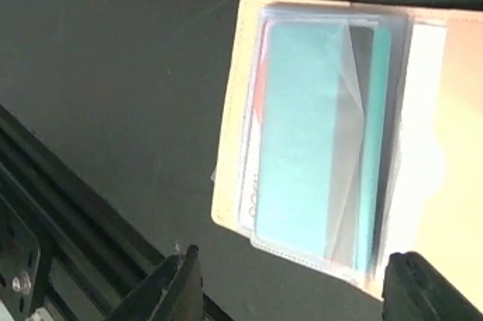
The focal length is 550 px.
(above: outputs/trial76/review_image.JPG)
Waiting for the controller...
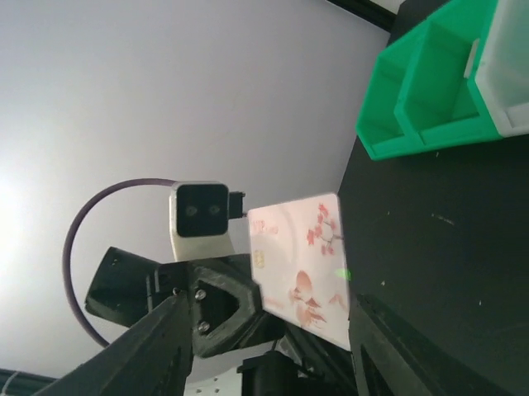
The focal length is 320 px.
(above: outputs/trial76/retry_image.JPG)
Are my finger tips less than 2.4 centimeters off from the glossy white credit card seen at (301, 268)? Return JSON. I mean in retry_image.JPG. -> {"estimate": false}
